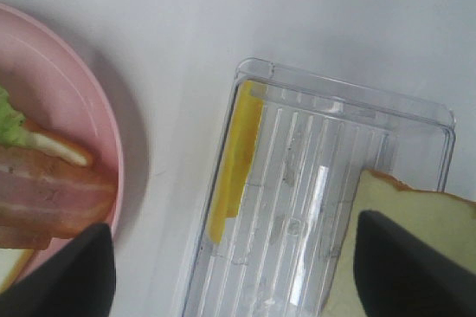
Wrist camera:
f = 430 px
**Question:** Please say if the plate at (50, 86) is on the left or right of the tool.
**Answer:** Looks like left.

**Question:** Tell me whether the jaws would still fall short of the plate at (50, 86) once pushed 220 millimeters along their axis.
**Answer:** Nope.

